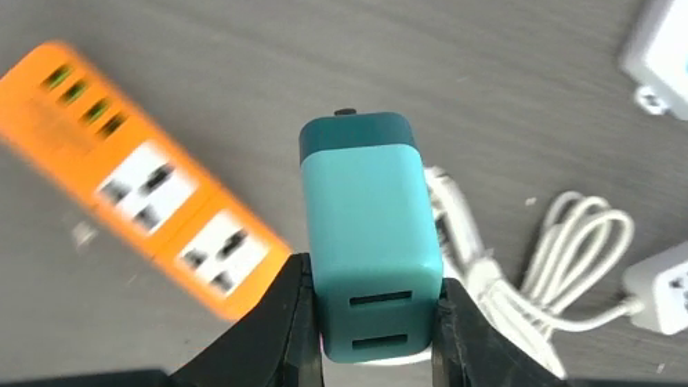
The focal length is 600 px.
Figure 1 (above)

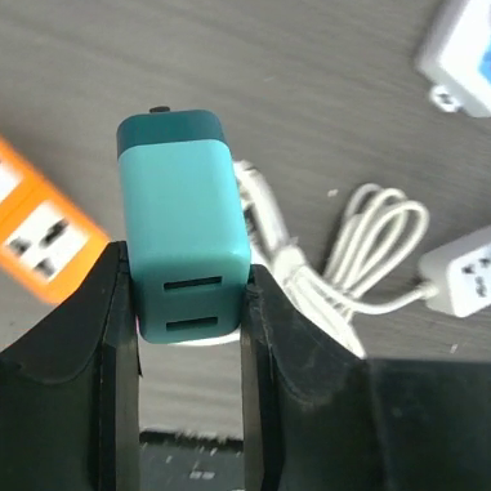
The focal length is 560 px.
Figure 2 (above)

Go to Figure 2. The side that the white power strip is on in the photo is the right.
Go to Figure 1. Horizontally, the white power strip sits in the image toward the right.
